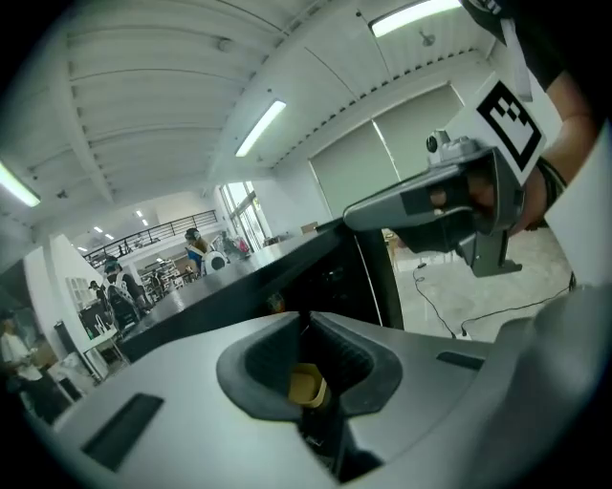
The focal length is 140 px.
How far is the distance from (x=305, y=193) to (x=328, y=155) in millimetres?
1234

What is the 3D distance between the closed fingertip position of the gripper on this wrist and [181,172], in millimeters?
3659

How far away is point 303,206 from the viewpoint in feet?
14.063

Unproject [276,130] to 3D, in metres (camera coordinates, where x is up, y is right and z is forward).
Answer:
(2.306, -0.607, 2.532)

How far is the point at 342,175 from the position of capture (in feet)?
11.188

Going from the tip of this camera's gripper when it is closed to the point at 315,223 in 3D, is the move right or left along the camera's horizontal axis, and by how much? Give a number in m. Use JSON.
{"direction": "right", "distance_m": 0.254}

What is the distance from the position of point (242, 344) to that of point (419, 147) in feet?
12.749

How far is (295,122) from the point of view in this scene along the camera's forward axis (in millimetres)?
2493

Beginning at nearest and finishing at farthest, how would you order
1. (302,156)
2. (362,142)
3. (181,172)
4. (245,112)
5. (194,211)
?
1. (245,112)
2. (181,172)
3. (362,142)
4. (302,156)
5. (194,211)

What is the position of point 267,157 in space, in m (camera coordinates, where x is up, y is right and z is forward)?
(2.246, -1.035, 3.461)

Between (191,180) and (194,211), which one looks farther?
(194,211)

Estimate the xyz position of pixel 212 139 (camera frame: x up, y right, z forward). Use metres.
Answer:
(1.776, -1.632, 1.954)

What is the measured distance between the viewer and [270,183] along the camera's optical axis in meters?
4.545

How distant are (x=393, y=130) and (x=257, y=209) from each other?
16.701ft

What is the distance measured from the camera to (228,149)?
241.8 cm

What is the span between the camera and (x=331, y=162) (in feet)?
11.209

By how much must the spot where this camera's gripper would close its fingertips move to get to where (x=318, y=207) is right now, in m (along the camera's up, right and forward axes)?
(1.011, 0.357, 3.937)

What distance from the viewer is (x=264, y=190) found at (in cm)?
478.1

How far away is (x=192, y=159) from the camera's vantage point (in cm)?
210.9

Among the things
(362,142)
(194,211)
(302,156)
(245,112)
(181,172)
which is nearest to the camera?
(245,112)

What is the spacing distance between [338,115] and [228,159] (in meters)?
2.716

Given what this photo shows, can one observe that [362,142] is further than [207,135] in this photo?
Yes

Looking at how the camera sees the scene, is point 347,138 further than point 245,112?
Yes

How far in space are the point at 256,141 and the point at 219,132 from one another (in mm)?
920

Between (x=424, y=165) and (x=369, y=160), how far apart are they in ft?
4.035

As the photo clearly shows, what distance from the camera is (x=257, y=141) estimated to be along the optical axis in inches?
104.31
